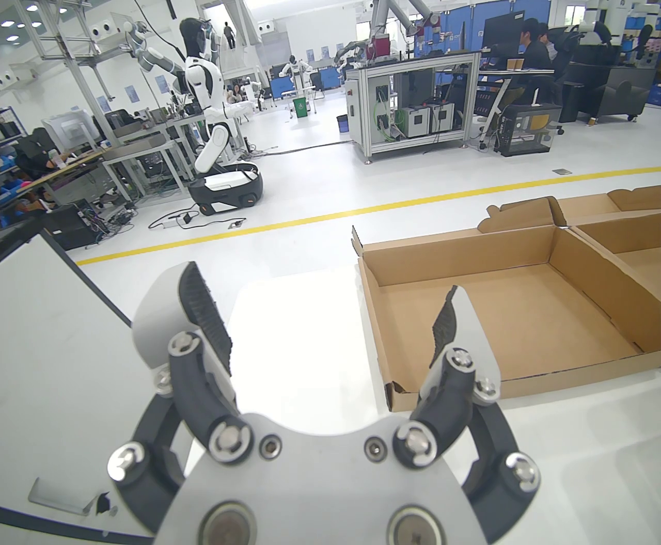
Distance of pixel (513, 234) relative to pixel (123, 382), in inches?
~30.7 inches
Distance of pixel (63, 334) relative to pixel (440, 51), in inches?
~148.4 inches
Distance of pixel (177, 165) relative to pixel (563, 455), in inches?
~164.7 inches
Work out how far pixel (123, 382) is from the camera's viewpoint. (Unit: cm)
~49.1 centimetres
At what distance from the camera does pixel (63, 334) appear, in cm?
~39.6 centimetres
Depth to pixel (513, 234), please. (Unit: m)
~0.379 metres
